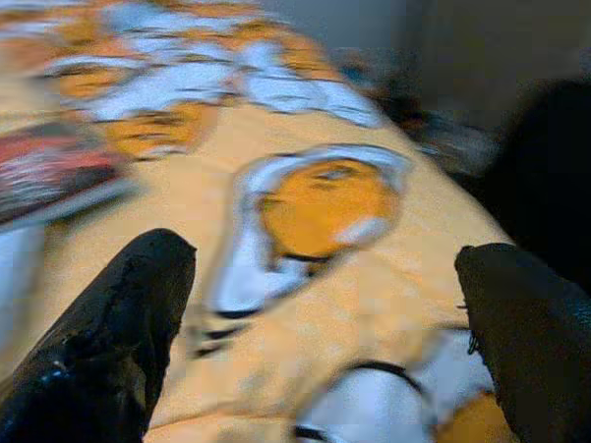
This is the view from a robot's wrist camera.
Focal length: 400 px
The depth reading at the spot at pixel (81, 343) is 5.8 centimeters.
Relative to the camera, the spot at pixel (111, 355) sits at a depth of 6.2 centimeters.
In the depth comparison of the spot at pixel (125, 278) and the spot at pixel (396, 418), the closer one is the spot at pixel (125, 278).
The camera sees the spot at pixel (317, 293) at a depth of 29.7 centimeters.
